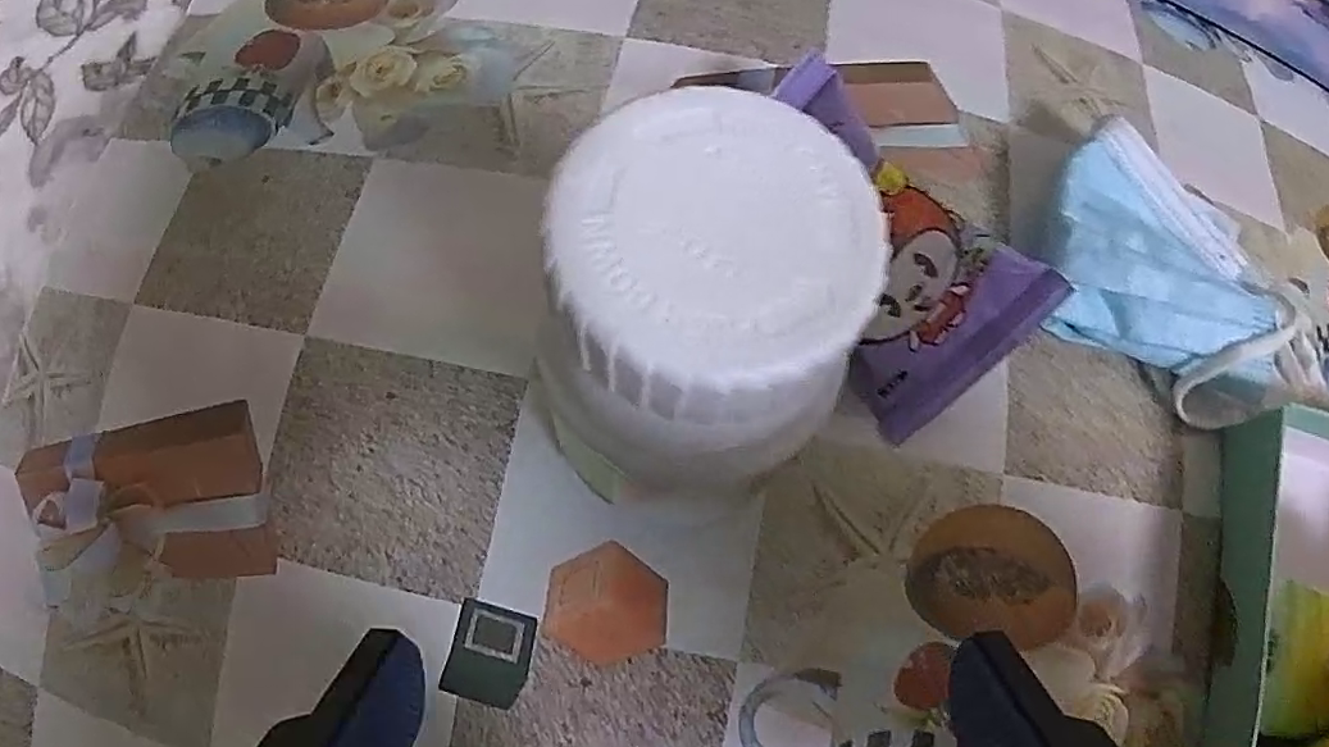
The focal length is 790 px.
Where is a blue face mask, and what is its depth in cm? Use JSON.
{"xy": [1172, 295], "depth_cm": 19.8}
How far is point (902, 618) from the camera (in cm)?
19.4
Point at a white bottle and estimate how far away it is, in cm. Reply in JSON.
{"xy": [717, 254], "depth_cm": 10.5}
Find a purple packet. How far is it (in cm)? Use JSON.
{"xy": [965, 300], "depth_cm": 18.7}
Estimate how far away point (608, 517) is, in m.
0.196
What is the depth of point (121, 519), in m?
0.184
